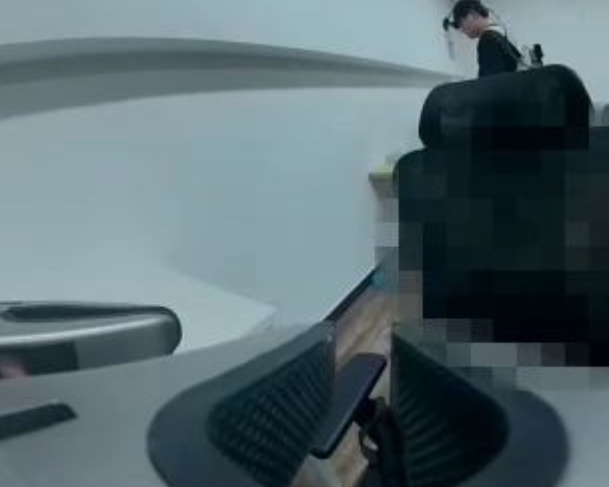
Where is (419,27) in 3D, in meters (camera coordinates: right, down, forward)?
(0.983, -1.909, 2.098)

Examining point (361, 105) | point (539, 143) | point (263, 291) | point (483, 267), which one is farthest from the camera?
point (361, 105)

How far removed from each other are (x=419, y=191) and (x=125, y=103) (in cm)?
92.1

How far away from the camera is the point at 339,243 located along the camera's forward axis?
1710mm

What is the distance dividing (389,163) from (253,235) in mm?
1264

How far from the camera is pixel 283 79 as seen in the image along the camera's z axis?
129.7 centimetres

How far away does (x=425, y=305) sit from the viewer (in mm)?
654

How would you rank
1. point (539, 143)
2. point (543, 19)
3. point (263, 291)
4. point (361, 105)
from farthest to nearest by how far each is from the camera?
point (543, 19) > point (361, 105) > point (263, 291) > point (539, 143)

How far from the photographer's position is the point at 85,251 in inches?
32.58

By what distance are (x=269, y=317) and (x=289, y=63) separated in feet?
4.053

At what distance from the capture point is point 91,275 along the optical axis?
0.847 metres

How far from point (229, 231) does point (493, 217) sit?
949 mm

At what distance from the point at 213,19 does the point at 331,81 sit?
0.849 meters

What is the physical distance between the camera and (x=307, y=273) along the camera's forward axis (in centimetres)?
154.2

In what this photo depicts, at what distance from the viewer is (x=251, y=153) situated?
122.5cm

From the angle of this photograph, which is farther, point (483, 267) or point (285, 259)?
point (285, 259)

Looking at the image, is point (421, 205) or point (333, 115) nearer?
point (421, 205)

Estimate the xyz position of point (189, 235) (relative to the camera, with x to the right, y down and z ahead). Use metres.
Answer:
(-0.410, -0.021, 1.075)

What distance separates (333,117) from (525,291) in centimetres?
138.4

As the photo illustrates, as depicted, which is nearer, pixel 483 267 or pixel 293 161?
pixel 483 267

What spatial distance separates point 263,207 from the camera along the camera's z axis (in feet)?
4.272

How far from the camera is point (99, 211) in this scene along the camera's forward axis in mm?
845

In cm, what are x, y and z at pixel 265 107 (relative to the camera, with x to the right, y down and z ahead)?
(-18.7, -59.1, 124.6)
